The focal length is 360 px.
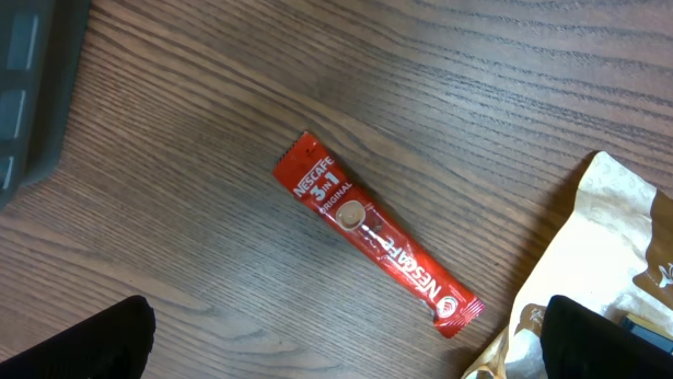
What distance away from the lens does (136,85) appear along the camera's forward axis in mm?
214

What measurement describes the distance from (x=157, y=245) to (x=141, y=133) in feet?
0.252

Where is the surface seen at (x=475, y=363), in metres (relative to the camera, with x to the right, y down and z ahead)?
(0.093, 0.116, 0.235)

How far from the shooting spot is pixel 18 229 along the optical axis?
9.91 inches

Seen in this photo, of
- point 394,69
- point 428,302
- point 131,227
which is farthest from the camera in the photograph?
point 131,227

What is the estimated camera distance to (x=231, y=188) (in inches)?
8.88

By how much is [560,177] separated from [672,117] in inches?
2.45

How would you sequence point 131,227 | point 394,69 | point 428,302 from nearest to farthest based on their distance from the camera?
point 394,69
point 428,302
point 131,227

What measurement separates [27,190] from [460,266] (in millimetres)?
293

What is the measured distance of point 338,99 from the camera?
0.204 metres

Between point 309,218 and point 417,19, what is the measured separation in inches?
5.12

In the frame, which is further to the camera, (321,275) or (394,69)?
(321,275)

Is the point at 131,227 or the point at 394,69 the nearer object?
the point at 394,69

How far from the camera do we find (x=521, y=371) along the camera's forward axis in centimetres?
23.5

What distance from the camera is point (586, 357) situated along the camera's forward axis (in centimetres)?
7.4

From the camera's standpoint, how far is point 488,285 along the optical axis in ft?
0.740

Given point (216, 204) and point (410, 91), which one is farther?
point (216, 204)

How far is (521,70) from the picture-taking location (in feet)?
0.622

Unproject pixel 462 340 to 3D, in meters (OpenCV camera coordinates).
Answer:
(0.085, 0.102, 0.239)

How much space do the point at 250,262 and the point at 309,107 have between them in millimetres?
110

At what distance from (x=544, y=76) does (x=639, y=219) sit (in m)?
0.095

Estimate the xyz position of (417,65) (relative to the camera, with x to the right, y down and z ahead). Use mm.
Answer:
(44, -68, 194)

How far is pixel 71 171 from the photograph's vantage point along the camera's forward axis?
0.768 ft
